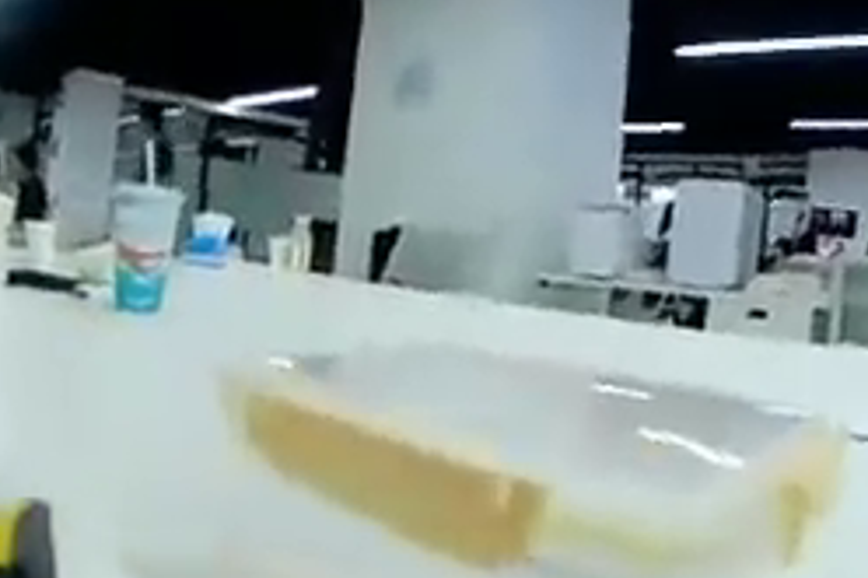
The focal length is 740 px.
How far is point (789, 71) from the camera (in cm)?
528.7
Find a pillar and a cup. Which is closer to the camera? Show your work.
Pillar: at (495, 15), depth ≈ 335.2 cm
Cup: at (145, 215), depth ≈ 85.7 cm
Depths: 85.7 < 335.2
Answer: cup
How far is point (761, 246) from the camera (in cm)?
299.0
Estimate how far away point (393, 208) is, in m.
3.56
